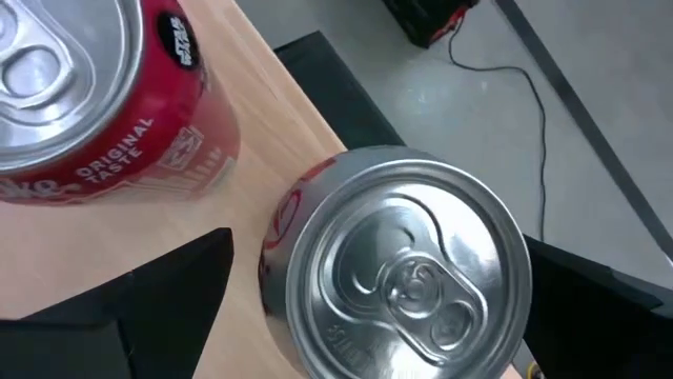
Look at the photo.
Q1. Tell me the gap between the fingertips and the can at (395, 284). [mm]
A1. About 31 millimeters

